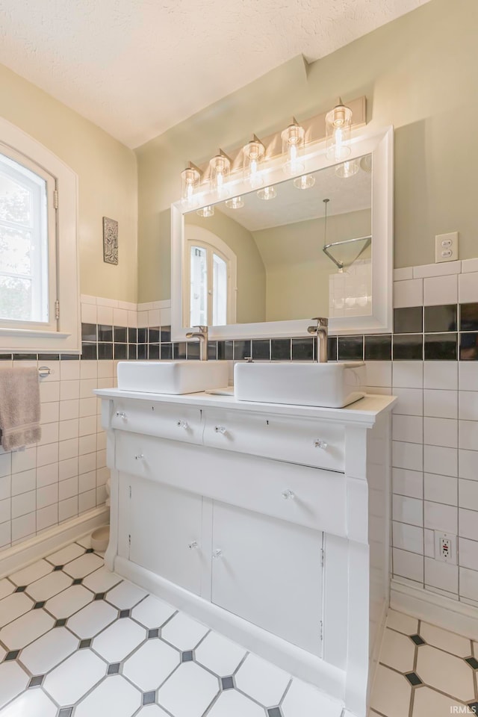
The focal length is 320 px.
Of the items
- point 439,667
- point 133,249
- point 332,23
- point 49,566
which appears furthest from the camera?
point 133,249

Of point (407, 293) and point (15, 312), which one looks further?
point (15, 312)

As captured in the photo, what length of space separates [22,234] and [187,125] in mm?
1102

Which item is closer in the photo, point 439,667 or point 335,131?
point 439,667

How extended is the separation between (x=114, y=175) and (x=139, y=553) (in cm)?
212

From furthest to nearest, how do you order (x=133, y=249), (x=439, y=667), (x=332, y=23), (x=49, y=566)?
1. (x=133, y=249)
2. (x=49, y=566)
3. (x=332, y=23)
4. (x=439, y=667)

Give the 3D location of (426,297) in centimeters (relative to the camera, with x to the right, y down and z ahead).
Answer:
(73, -24, 123)

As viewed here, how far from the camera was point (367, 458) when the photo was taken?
875 millimetres

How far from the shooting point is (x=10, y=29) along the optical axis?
1345 millimetres

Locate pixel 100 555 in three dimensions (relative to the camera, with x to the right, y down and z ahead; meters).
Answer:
(-0.72, 1.02, 1.64)

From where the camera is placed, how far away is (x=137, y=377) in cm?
138

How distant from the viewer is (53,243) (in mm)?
1696

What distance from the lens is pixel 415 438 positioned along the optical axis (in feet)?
4.15

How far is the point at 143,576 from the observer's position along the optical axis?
138 cm

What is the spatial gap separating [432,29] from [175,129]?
1.32 metres

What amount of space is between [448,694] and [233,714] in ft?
2.11

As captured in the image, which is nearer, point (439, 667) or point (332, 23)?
point (439, 667)

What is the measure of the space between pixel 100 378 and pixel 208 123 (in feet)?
5.20

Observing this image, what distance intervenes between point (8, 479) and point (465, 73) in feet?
8.37

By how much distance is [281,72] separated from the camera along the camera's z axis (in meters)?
1.52

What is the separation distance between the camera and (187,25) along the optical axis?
1.34 meters

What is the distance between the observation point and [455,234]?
1.18 m

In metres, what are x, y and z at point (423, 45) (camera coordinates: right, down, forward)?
(0.71, -1.21, 1.22)
